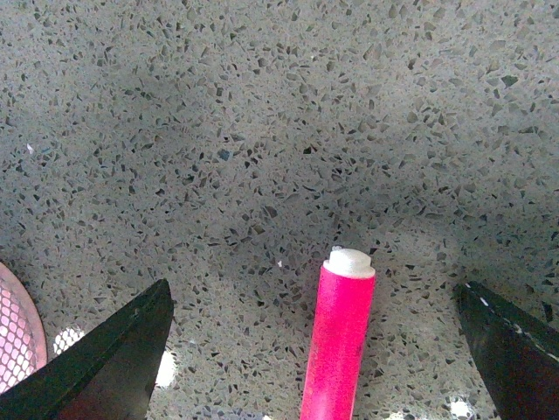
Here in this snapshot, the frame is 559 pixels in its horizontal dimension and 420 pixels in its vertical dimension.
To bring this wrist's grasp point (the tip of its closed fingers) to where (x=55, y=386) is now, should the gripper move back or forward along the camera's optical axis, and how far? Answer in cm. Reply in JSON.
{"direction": "back", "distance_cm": 4.0}

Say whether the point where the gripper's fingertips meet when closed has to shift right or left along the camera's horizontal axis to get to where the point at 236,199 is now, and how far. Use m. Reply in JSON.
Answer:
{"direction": "left", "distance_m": 0.022}

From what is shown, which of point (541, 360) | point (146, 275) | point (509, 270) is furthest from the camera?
point (146, 275)

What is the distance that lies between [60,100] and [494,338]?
15.4 cm

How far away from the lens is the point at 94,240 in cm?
12.4

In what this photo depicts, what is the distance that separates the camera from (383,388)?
10.6 centimetres

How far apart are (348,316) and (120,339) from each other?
0.186 feet

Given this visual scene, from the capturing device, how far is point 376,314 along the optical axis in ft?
0.346

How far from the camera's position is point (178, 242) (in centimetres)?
11.7

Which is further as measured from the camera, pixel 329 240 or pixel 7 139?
pixel 7 139

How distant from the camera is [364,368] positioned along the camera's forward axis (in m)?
0.107

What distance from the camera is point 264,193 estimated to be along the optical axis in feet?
0.361

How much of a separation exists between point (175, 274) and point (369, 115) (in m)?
0.081

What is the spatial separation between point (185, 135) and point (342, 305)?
0.073m

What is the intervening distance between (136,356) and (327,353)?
50 millimetres

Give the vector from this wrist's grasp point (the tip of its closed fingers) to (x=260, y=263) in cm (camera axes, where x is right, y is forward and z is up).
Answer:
(-1.4, 1.1, 0.7)

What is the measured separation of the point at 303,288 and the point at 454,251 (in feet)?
0.150

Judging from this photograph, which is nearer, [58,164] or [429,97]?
[429,97]

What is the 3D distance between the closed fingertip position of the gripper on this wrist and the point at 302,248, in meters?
0.015

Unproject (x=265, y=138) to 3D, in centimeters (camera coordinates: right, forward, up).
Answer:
(-0.5, 10.9, 2.4)

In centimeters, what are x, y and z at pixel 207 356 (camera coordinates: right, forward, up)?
(-2.5, 11.8, -4.8)

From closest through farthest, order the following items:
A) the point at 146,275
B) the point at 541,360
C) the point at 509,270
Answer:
1. the point at 541,360
2. the point at 509,270
3. the point at 146,275

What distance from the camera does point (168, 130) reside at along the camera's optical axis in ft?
0.379

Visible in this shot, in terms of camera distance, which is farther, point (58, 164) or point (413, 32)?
point (58, 164)

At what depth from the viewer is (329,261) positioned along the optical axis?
0.330 feet

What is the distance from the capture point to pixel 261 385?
0.375 ft

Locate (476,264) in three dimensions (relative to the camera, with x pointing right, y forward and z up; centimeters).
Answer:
(5.6, 9.8, -1.4)
